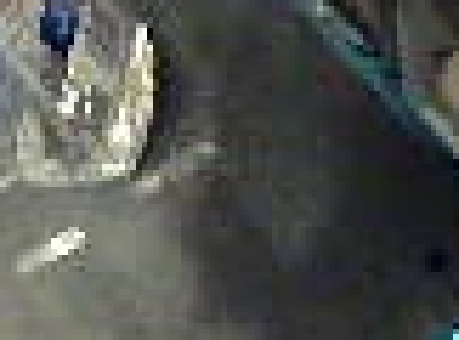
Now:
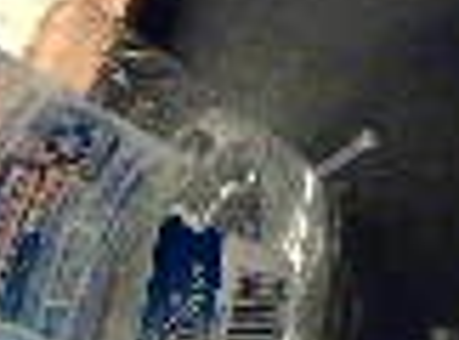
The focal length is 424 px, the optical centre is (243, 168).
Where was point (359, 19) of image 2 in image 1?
out of view
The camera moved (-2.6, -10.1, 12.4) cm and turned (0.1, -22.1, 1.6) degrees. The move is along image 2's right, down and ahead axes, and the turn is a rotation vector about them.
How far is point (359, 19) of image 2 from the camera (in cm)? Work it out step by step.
Same point in image 1: out of view, so can't triangulate
Depth by eye ≈ 17.8 cm
